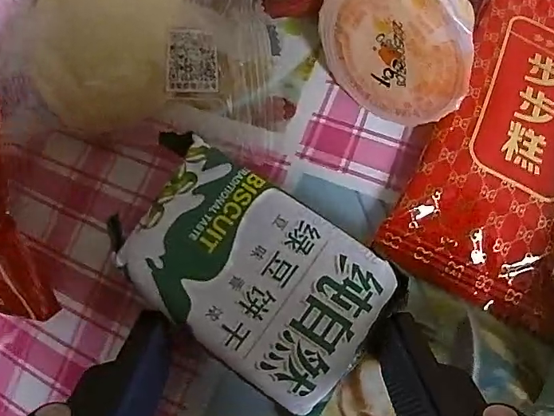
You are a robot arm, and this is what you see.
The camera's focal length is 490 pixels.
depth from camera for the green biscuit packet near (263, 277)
4.4 inches
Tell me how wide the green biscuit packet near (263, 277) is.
1.6 inches
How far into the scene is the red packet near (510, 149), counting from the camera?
5.0 inches
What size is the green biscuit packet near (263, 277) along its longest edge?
2.4 inches
